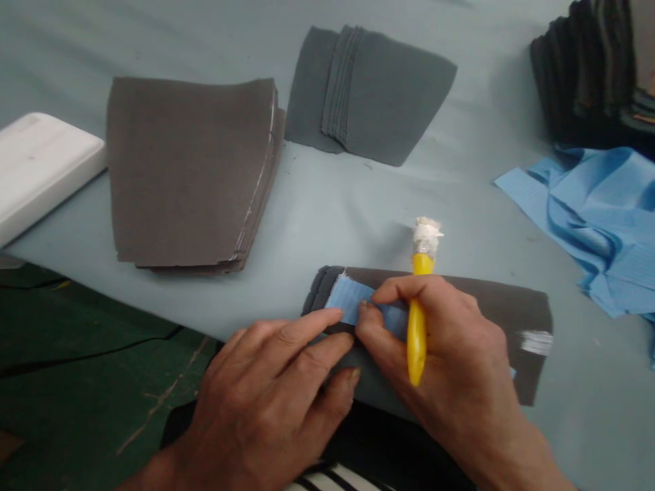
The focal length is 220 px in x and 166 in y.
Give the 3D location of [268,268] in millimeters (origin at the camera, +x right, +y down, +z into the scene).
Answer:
(-53, 28, 190)

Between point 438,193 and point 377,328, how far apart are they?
20.0 cm

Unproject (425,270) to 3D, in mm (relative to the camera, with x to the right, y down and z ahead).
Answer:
(73, 25, 172)

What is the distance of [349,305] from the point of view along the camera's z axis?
18.6cm

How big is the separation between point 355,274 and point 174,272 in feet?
0.485

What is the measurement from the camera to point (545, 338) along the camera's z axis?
21.6 centimetres

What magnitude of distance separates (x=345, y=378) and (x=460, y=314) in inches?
3.70

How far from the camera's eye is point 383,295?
0.501 feet

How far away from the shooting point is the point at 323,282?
19.3 centimetres

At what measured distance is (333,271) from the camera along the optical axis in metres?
0.196

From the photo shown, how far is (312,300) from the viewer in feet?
0.620

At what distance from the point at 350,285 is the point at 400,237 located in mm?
88

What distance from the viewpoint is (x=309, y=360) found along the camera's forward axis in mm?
129

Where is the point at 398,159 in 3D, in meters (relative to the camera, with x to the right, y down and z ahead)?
(0.077, -0.125, 0.250)

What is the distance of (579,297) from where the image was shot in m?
0.254

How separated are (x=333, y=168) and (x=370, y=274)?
0.147 meters

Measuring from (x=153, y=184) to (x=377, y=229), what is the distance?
0.200m

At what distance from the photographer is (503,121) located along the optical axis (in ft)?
0.998
